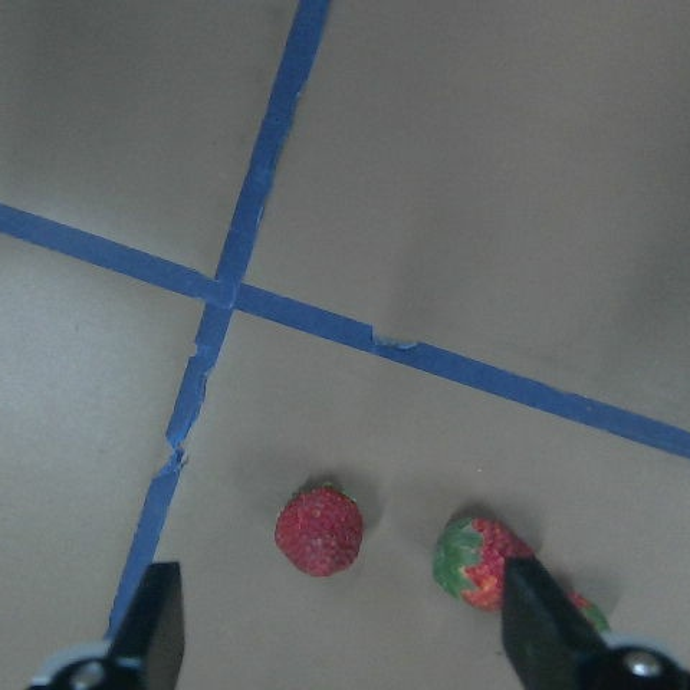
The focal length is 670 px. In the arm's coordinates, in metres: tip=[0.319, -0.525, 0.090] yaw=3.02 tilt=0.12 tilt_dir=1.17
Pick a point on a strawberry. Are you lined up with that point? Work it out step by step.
Strawberry: at (321, 525)
Spot straight below the gripper: (332, 449)
Gap right in the picture ≈ -0.005 m
Gap up in the picture ≈ -0.019 m
Picture right, in the arm's axes = (cos(yaw), sin(yaw)) = (cos(3.02), sin(3.02)) = (-0.993, 0.121)
Picture up, in the arm's axes = (-sin(yaw), cos(yaw)) = (-0.121, -0.993)
Move = gap right × picture right + gap up × picture up = -0.005 × (-0.993, 0.121) + (-0.019) × (-0.121, -0.993) = (0.007, 0.018) m
Goal = tip + move = (0.319, -0.525) + (0.007, 0.018) = (0.326, -0.507) m
Length of the move = √(0.007² + 0.018²) = 0.019 m
Lined up (within 0.02 m)? 0.019 < 0.02, so yes
